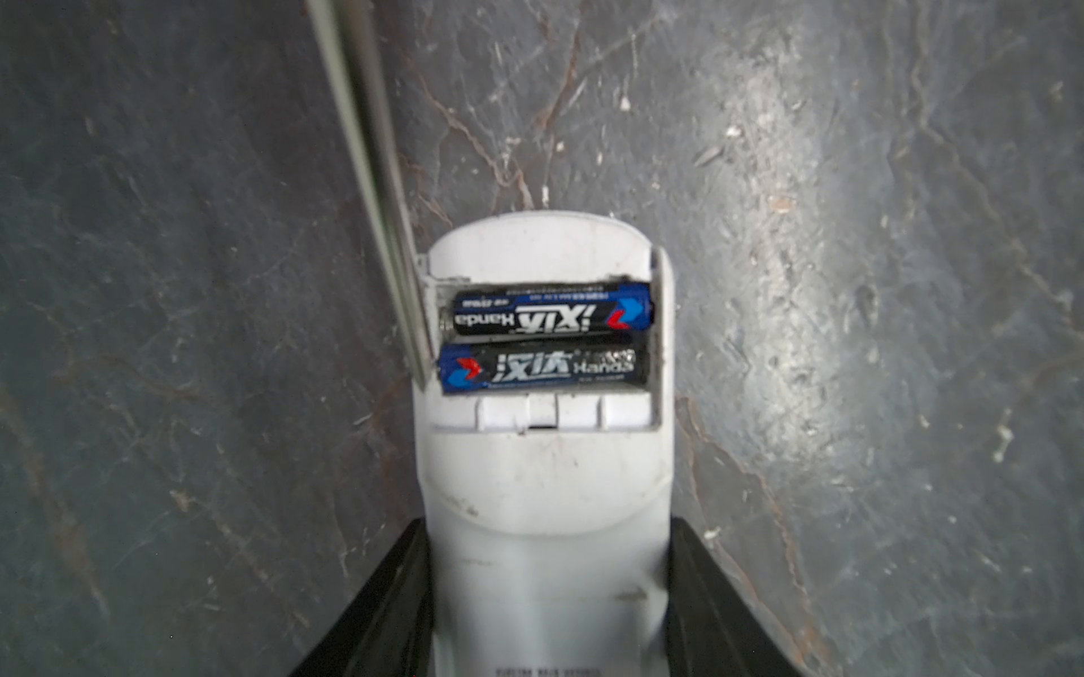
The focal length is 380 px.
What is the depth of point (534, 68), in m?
0.09
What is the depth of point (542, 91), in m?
0.09
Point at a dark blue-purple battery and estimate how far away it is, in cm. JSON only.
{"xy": [569, 308], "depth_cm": 7.8}
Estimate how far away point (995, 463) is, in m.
0.09
